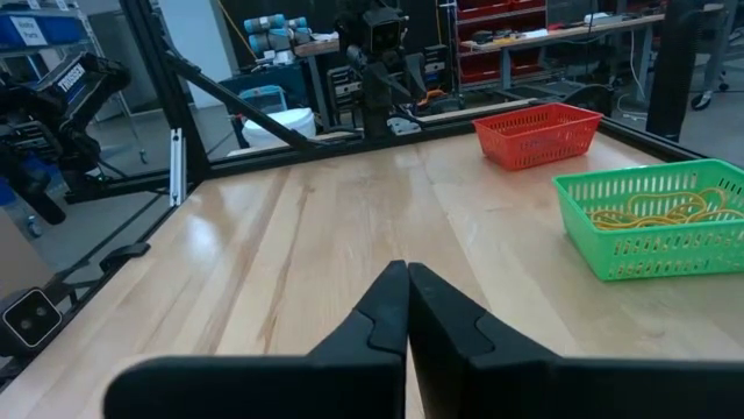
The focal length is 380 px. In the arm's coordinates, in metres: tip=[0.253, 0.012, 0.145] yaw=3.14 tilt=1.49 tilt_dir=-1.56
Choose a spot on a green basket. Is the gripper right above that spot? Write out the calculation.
Green basket: pixel (699, 248)
Spot straight below the gripper: below the image
Offset right in the image: about 0.216 m
Offset up in the image: about 0.153 m
Image right, in the arm's axes = (cos(yaw), sin(yaw)) = (cos(3.14), sin(3.14)) = (-1.000, 0.002)
Image up, in the arm's axes = (-sin(yaw), cos(yaw)) = (-0.002, -1.000)
Move = offset right * image right + offset up * image up = 0.216 * (-1.000, 0.002) + 0.153 * (-0.002, -1.000) = (-0.216, -0.153) m
Goal = tip + move = (0.253, 0.012) + (-0.216, -0.153) = (0.037, -0.141) m
Distance to move = sqrt((-0.216)^2 + (-0.153)^2) = 0.265 m
Lined up (within 0.02 m)? 0.265 >= 0.02, so no
